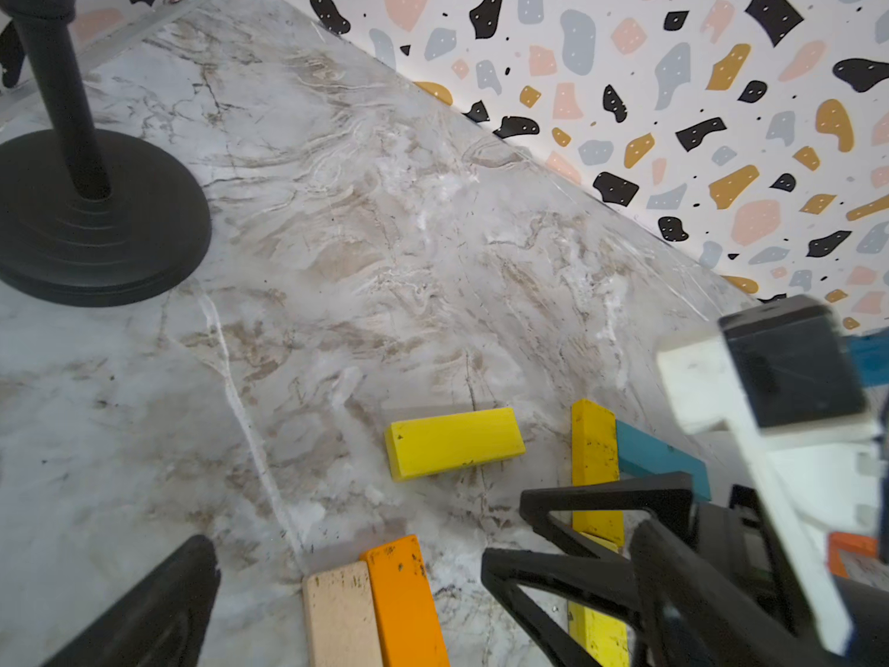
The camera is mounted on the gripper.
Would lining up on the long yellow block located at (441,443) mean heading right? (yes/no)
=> yes
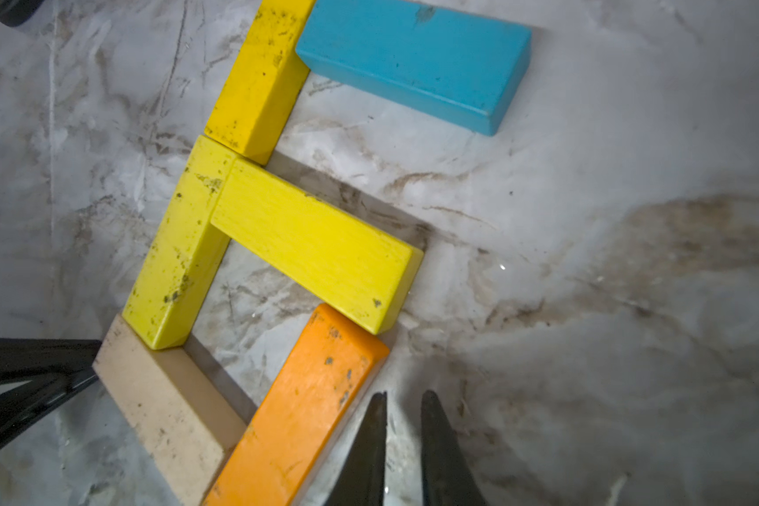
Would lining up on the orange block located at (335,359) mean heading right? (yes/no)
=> no
